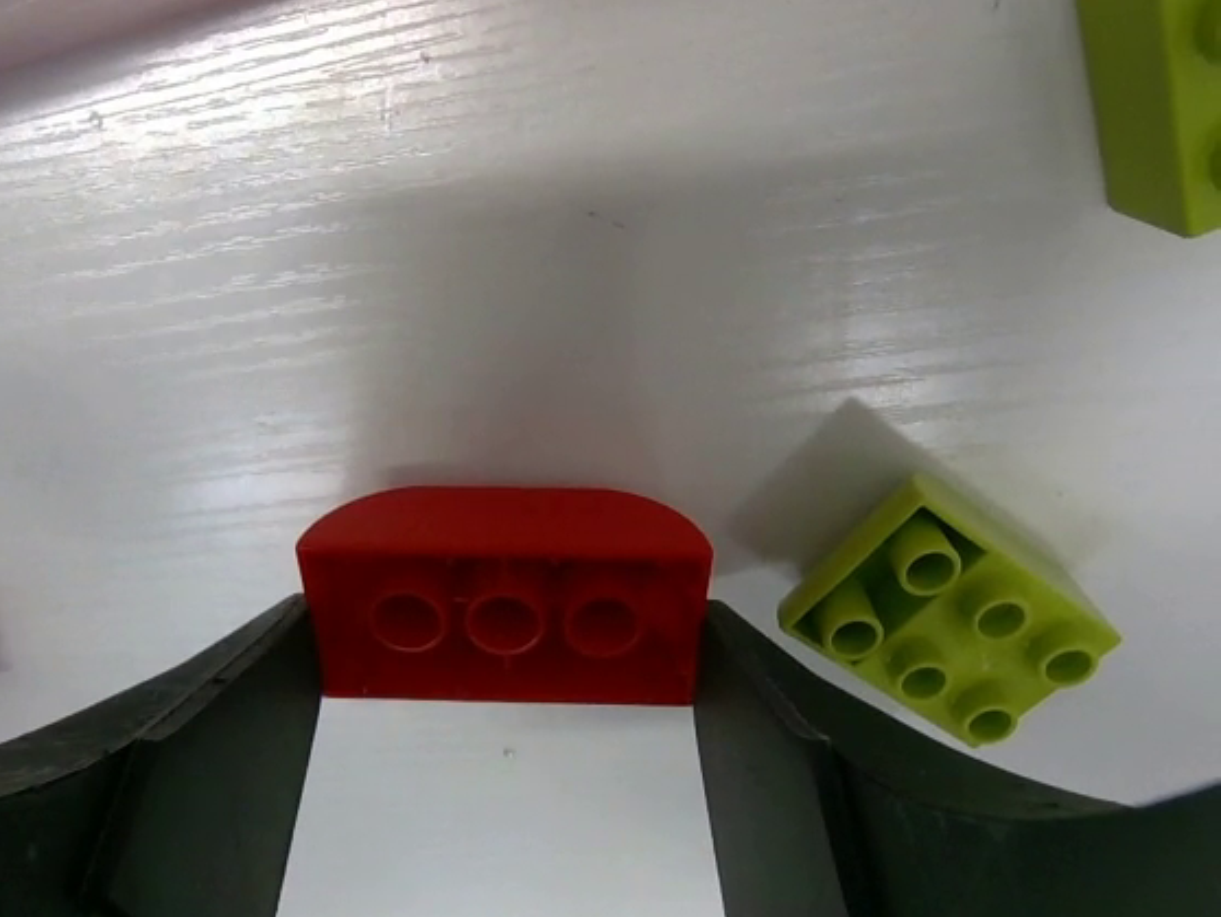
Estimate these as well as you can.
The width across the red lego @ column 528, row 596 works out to 3.6 cm.
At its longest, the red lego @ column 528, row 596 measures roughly 6.2 cm.
